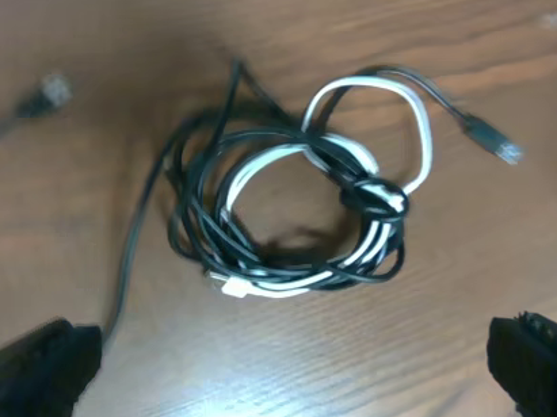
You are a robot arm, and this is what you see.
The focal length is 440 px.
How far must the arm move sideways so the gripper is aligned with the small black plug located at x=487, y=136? Right: 0.15 meters
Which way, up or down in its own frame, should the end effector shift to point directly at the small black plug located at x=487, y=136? Down
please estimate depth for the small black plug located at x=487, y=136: Approx. 0.33 meters
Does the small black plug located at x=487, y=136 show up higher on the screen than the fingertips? Yes
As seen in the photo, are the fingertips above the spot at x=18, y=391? Yes
